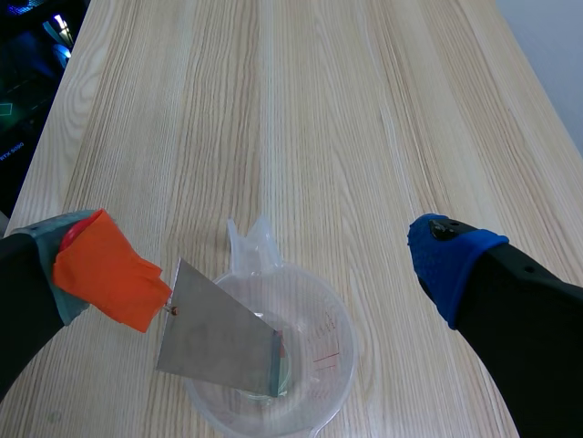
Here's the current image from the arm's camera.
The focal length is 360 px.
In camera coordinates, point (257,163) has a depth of 13.6 inches.
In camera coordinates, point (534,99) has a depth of 18.3 inches.
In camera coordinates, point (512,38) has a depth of 20.9 inches.
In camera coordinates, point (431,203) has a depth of 14.0 inches.
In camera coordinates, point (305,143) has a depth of 14.4 inches.
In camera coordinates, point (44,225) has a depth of 3.4 inches.
